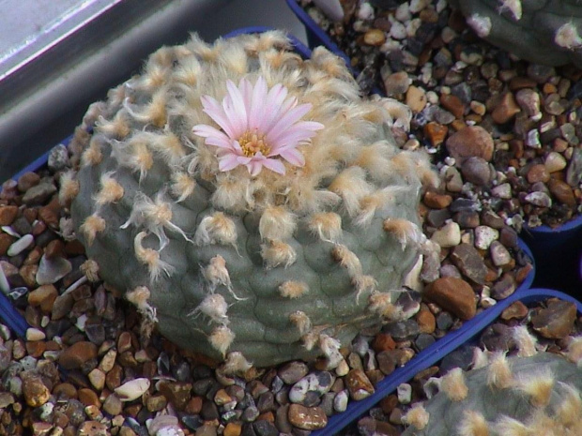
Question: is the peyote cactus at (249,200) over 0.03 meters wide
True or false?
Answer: true

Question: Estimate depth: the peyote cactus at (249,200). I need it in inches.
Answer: 8.5 inches

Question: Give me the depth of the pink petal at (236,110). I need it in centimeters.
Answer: 22.0 centimeters

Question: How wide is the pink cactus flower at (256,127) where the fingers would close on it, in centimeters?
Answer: 2.4 centimeters

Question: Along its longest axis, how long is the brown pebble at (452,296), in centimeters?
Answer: 1.3 centimeters

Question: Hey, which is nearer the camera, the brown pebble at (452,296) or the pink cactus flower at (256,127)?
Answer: the pink cactus flower

